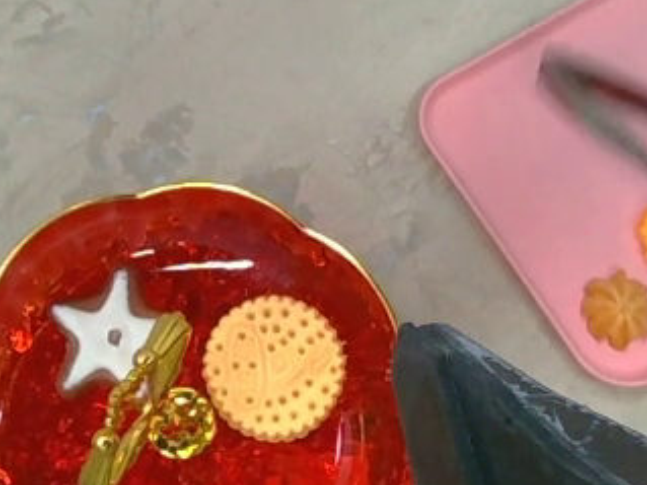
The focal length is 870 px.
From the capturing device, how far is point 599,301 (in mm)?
541

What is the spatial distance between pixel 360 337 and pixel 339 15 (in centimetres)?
34.9

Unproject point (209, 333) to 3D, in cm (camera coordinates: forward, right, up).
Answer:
(30.2, -4.0, -3.1)

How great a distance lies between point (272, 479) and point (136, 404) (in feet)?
0.170

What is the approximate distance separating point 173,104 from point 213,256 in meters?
0.292

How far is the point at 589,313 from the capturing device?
0.539 metres

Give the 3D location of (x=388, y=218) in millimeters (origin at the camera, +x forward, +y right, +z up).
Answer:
(556, 39, 16)

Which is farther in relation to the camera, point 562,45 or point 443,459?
point 562,45

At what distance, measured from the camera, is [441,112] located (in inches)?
22.60

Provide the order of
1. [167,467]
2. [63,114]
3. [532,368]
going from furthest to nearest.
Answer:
[63,114] > [532,368] > [167,467]

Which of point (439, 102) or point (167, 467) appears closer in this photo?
point (167, 467)

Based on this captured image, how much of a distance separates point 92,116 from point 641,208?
35.4 centimetres

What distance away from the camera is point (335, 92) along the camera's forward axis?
577 mm

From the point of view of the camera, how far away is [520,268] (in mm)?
545

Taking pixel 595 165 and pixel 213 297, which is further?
pixel 595 165

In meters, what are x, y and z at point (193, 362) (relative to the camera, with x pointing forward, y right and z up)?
(0.302, -0.046, -0.041)

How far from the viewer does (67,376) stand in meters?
0.294

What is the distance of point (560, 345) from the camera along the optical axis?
0.537 meters

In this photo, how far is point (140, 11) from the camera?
1.936ft

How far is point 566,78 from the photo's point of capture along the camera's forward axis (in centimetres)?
58.2

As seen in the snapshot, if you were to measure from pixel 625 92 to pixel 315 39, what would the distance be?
20.3cm

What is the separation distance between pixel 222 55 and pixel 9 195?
0.170m

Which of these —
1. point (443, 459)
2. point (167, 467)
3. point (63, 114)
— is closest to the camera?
point (443, 459)
